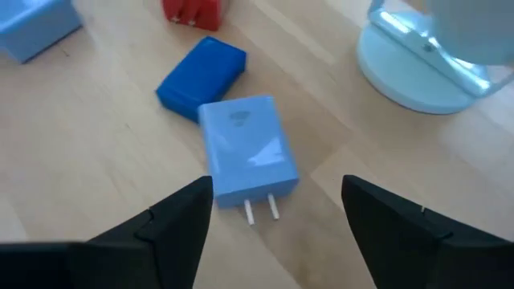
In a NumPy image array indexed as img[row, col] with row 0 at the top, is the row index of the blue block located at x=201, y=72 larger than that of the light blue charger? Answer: no
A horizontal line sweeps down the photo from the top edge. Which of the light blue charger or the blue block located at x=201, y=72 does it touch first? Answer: the blue block
